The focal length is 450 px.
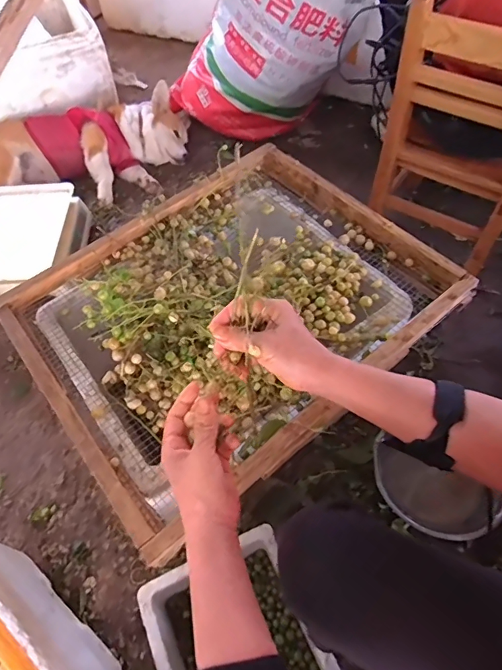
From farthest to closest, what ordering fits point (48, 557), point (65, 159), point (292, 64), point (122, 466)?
point (65, 159), point (292, 64), point (48, 557), point (122, 466)

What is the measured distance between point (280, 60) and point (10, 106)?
31.60 inches

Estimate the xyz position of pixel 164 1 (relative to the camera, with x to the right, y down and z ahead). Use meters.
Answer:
(-0.309, -1.186, 1.583)

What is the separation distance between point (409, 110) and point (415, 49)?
110mm

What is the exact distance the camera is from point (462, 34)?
673mm

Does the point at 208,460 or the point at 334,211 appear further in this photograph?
the point at 334,211

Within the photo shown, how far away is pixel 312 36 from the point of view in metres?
1.048

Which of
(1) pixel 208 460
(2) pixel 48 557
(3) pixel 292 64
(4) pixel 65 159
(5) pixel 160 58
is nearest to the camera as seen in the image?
(1) pixel 208 460

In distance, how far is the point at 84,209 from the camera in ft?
3.824

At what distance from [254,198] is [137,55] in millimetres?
1250

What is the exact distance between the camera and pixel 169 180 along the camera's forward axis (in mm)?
1304

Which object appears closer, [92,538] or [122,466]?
[122,466]

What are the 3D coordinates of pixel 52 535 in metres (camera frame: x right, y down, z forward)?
(-0.358, 0.362, 0.803)

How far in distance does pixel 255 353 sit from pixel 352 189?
1052mm

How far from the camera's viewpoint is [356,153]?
4.375 ft

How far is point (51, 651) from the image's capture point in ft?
1.643

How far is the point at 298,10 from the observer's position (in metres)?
1.004

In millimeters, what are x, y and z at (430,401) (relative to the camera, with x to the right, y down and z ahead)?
(153, 57, 395)

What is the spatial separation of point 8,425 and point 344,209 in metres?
0.800

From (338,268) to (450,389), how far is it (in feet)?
1.130

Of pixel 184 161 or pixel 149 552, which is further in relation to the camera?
pixel 184 161

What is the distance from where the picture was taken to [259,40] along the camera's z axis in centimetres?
108.8

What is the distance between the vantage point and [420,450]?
40.8cm
